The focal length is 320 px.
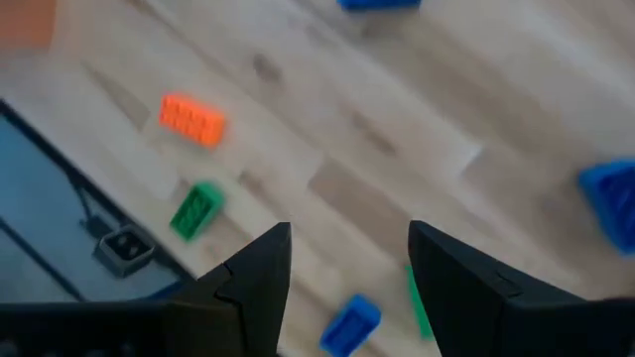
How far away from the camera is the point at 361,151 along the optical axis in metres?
0.30

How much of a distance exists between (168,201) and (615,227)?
0.42 metres

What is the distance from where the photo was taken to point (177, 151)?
35.8 cm

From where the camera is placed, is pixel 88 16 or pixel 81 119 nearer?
pixel 88 16

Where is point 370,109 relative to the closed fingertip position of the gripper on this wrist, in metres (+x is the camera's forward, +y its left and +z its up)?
(0.180, -0.032, 0.081)

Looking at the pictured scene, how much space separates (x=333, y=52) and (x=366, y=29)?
0.03 m

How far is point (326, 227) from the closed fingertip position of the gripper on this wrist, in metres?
0.22

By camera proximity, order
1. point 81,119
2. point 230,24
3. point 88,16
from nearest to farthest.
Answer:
point 230,24
point 88,16
point 81,119

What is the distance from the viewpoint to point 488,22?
0.25 meters

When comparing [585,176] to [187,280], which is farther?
[187,280]

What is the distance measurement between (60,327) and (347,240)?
0.959 ft

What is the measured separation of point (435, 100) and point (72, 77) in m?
0.42

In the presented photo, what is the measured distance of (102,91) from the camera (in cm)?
37.4

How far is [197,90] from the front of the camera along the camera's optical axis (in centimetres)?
33.6

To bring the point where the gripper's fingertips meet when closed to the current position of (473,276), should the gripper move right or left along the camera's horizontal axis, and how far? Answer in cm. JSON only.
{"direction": "right", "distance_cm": 2.1}

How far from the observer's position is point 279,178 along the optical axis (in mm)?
328

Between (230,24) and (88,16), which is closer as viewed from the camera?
(230,24)

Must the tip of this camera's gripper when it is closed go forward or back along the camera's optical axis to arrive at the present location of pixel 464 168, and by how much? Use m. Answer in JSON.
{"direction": "forward", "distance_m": 0.167}

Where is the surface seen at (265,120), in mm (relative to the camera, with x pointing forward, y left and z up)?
(320, 58, 58)

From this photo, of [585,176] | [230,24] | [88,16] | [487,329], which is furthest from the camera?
[88,16]

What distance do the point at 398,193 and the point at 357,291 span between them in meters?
0.11

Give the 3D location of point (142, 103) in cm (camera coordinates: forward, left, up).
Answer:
(36.0, 20.5, 8.5)

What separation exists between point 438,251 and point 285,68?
26.2 centimetres

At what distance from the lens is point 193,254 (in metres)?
0.38

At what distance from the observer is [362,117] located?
0.29 meters

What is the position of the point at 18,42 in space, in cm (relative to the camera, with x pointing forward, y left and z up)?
(34.2, 32.8, 14.7)

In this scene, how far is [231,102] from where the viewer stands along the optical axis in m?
0.33
